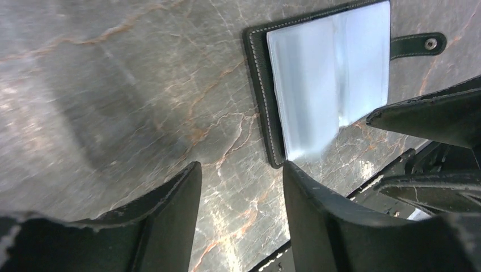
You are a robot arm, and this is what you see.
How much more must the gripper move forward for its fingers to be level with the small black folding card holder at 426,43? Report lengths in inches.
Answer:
Around 5.2 inches.
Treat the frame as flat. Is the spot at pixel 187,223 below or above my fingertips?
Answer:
Below.
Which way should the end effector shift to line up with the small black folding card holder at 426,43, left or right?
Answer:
Right.
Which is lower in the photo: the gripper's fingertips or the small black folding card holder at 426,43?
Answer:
The gripper's fingertips.
